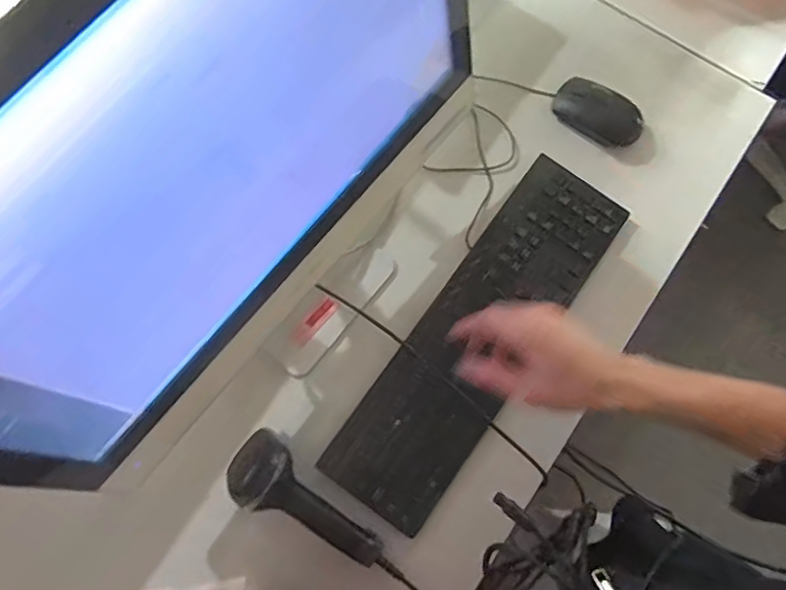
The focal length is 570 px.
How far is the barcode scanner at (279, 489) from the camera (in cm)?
55.9
